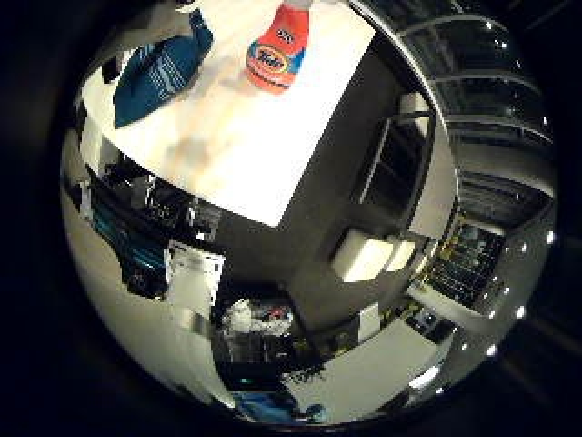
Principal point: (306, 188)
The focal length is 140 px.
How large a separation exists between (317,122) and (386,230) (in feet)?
6.500

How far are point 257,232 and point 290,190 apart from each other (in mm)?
841

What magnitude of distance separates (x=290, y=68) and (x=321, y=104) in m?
0.172

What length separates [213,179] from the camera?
28.1 centimetres

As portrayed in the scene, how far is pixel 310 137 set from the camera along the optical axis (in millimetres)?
360

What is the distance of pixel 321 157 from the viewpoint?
1143 mm

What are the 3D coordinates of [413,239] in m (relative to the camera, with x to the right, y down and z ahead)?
(2.253, 1.245, 2.344)

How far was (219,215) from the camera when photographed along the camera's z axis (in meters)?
0.598

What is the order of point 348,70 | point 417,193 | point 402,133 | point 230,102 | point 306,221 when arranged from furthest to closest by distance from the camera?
1. point 402,133
2. point 306,221
3. point 417,193
4. point 348,70
5. point 230,102

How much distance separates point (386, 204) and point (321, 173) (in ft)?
3.584

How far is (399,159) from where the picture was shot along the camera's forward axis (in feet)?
5.116

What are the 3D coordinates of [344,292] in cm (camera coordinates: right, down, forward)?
(54.8, 166.8, 167.6)

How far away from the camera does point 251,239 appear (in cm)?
101.1

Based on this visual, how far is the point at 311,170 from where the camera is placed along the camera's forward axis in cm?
112.6

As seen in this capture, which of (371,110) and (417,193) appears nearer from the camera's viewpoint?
(417,193)

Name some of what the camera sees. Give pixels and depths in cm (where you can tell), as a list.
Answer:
- orange spray bottle [275,53]
- dark floor [337,173]: 123.8 cm
- white table [246,144]: 30.0 cm

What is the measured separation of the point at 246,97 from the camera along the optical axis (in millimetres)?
279

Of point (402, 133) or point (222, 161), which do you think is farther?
point (402, 133)
